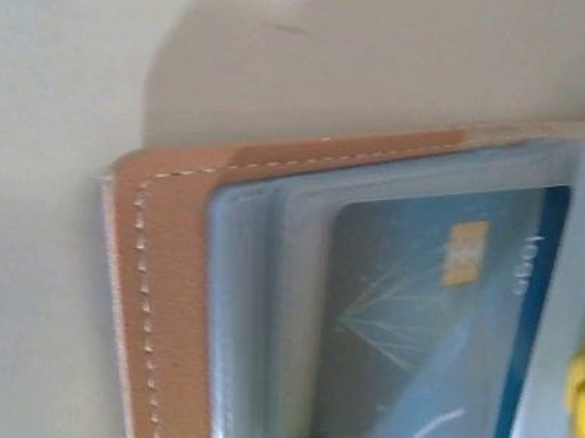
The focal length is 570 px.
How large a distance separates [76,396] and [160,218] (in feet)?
0.096

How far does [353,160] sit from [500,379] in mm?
59

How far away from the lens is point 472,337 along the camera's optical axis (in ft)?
0.339

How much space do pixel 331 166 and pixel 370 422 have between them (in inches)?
1.80

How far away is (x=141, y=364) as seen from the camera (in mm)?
78

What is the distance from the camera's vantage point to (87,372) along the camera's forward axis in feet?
0.260

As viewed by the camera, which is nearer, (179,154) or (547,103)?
(179,154)

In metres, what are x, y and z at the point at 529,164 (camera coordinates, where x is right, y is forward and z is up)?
(0.041, 0.097, 0.009)

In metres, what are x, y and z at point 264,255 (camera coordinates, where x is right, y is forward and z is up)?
(-0.004, 0.077, -0.005)

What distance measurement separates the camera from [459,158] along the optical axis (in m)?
0.091

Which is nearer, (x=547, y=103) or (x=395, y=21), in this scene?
(x=395, y=21)

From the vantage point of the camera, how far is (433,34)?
0.300 ft

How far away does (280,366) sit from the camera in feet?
0.273

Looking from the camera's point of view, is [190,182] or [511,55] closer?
[190,182]

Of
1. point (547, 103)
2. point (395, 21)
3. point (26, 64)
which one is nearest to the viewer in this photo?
point (26, 64)

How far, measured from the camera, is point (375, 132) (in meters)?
0.091

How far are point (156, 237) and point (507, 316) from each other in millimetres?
69

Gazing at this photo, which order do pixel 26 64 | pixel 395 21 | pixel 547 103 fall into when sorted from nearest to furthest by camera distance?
pixel 26 64
pixel 395 21
pixel 547 103

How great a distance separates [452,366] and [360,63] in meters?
0.056

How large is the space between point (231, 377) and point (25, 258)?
1.24 inches

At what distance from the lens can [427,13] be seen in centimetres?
9.0

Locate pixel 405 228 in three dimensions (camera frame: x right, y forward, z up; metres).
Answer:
(0.017, 0.087, -0.002)

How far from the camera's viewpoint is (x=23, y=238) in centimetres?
7.0
